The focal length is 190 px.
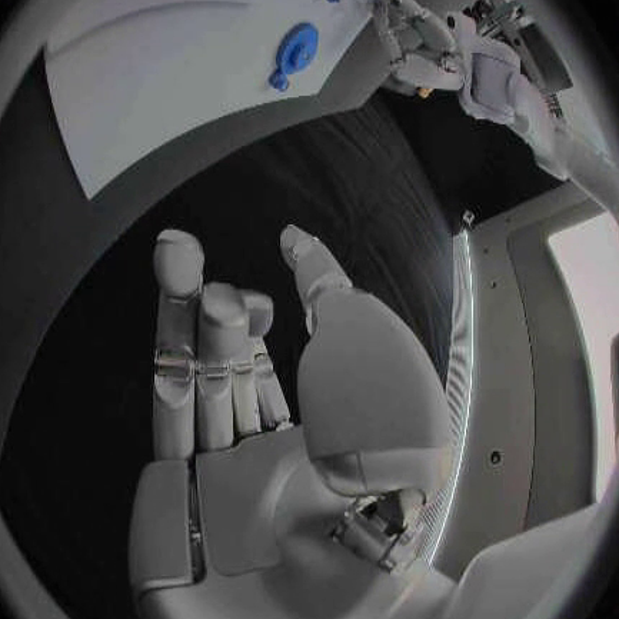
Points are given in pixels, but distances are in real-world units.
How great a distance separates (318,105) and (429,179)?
257.3 centimetres

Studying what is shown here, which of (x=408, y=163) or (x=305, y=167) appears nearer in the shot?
(x=305, y=167)

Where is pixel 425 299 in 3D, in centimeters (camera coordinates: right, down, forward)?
(91.3, -6.7, 137.0)

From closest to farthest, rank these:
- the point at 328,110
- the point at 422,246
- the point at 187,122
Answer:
1. the point at 187,122
2. the point at 328,110
3. the point at 422,246

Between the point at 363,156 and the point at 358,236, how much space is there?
0.633 metres

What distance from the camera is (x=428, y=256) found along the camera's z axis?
60.60 inches

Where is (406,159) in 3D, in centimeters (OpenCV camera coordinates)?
(108.0, -130.5, 172.9)

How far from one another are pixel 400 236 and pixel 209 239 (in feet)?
4.155

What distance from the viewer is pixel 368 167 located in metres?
1.231

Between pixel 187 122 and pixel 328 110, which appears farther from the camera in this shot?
pixel 328 110

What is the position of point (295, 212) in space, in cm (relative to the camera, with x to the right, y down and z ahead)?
(-6.0, -34.8, 81.5)

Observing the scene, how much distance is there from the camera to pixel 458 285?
176.5 cm

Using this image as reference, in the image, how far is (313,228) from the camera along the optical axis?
856mm

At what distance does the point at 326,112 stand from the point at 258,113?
296 millimetres

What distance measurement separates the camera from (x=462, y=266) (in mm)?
1829

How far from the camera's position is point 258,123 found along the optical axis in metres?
0.245

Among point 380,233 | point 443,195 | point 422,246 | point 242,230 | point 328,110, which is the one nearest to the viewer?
point 328,110

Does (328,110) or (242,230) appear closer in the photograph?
(328,110)

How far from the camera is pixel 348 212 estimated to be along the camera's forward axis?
3.336 ft

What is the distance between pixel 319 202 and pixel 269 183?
26.8 cm

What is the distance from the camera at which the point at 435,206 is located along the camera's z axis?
1958 millimetres

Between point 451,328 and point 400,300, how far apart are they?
0.945m

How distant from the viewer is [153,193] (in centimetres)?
16.7
